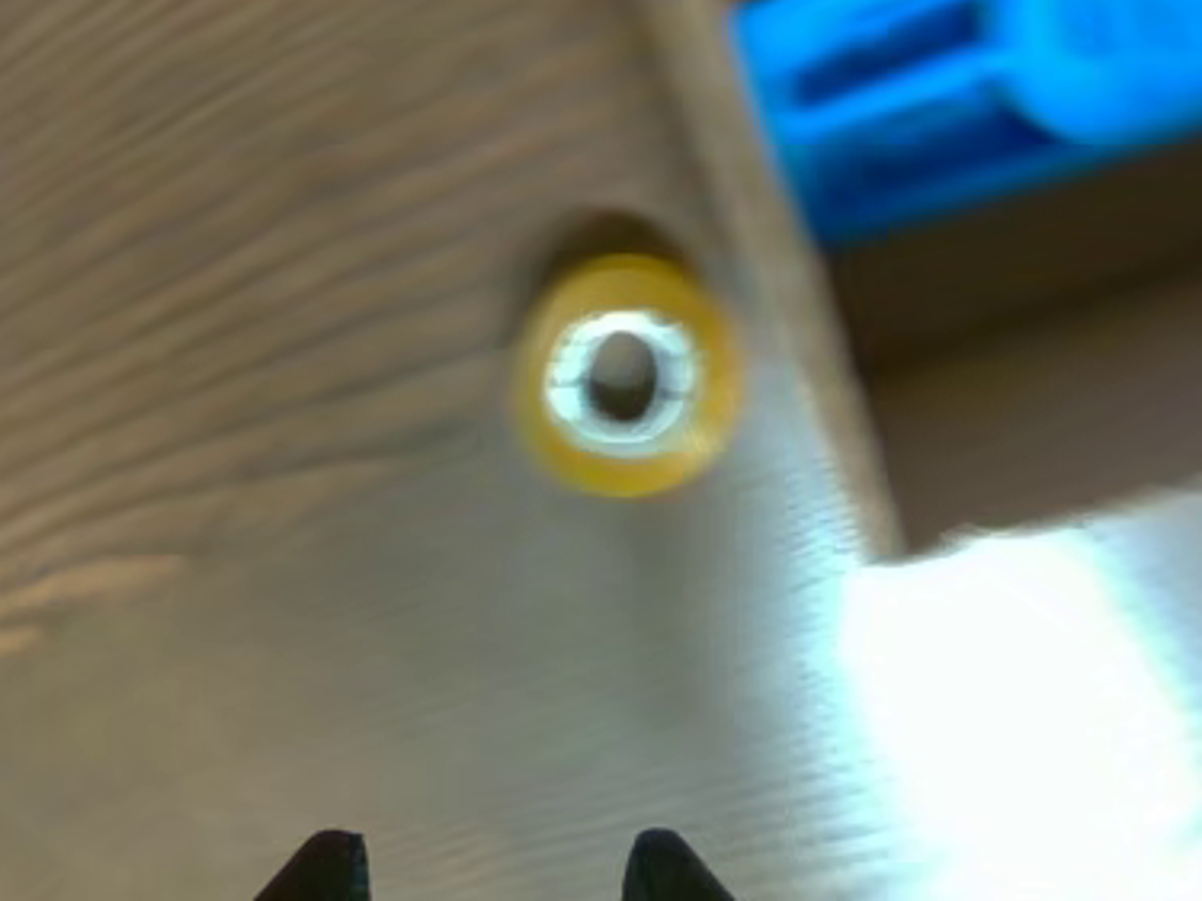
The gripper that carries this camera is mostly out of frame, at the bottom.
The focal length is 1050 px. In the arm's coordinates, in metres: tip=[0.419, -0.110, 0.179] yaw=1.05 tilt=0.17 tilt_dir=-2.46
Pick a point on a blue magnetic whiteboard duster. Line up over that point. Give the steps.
Blue magnetic whiteboard duster: at (972, 65)
Where the gripper would land: (595, 379)
Error right in the image: about 0.072 m
Error up in the image: about 0.072 m
Image right, in the arm's axes = (cos(yaw), sin(yaw)) = (cos(1.05), sin(1.05)) = (0.498, 0.867)
Image up, in the arm's axes = (-sin(yaw), cos(yaw)) = (-0.867, 0.498)
Move = error right * image right + error up * image up = 0.072 * (0.498, 0.867) + 0.072 * (-0.867, 0.498) = (-0.027, 0.098) m
Target = tip + move = (0.419, -0.110) + (-0.027, 0.098) = (0.392, -0.012) m
Distance to move = sqrt((-0.027)^2 + 0.098^2) = 0.102 m
Already lined up (within 0.02 m)? 0.102 >= 0.02, so no
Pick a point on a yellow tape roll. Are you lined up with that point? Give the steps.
Yellow tape roll: at (623, 434)
Where the gripper would land: (595, 379)
Error right in the image: about 0.008 m
Error up in the image: about -0.012 m
Image right, in the arm's axes = (cos(yaw), sin(yaw)) = (cos(1.05), sin(1.05)) = (0.498, 0.867)
Image up, in the arm's axes = (-sin(yaw), cos(yaw)) = (-0.867, 0.498)
Move = error right * image right + error up * image up = 0.008 * (0.498, 0.867) + (-0.012) * (-0.867, 0.498) = (0.014, 0.001) m
Target = tip + move = (0.419, -0.110) + (0.014, 0.001) = (0.433, -0.109) m
Distance to move = sqrt(0.014^2 + 0.001^2) = 0.014 m
Lined up (within 0.02 m)? 0.014 < 0.02, so yes
